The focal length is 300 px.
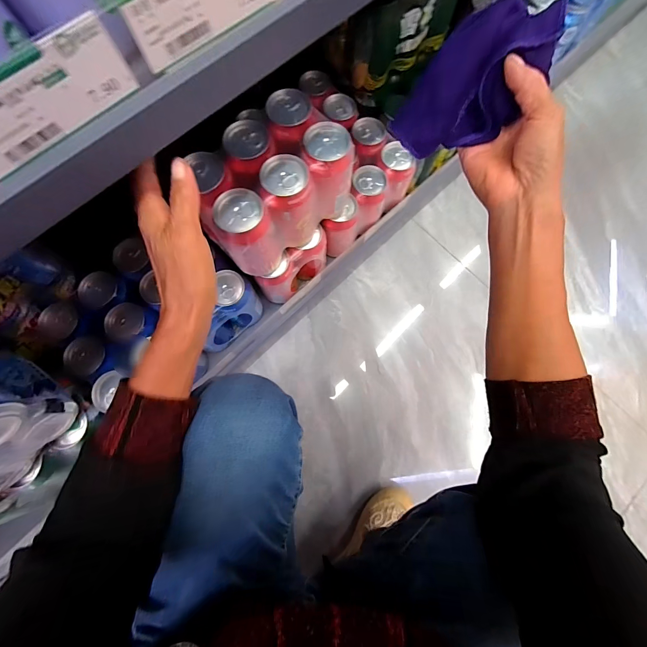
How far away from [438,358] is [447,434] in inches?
6.23

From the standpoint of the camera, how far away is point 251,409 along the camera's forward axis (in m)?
0.268

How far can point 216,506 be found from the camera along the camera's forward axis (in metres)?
0.260

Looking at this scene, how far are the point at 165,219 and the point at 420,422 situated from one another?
1.944 feet

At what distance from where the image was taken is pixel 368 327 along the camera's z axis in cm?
66.8

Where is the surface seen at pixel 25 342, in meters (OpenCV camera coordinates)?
(-0.437, 0.028, 0.441)

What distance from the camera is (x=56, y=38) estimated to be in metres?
0.145

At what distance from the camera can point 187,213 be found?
22.5 centimetres

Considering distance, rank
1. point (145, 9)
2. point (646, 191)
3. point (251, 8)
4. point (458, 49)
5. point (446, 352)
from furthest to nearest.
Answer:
point (646, 191) > point (446, 352) > point (458, 49) > point (251, 8) > point (145, 9)

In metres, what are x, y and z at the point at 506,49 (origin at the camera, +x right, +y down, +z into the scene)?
(0.146, -0.219, 0.240)

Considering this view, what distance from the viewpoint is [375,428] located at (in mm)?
627

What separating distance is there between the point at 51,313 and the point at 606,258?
1090 millimetres

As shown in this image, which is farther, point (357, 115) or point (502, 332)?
point (357, 115)

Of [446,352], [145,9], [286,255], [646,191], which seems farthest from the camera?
[646,191]

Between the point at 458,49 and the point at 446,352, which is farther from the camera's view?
the point at 446,352

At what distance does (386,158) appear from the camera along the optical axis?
478 millimetres

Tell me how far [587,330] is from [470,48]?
0.702 meters

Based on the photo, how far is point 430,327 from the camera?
2.207 feet

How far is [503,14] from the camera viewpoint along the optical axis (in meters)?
0.234

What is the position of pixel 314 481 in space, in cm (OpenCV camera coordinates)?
(-1.8, 31.7, 60.2)

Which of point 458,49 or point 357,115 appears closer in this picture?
point 458,49

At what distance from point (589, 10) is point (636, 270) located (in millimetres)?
542

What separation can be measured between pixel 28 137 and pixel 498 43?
33.4 cm
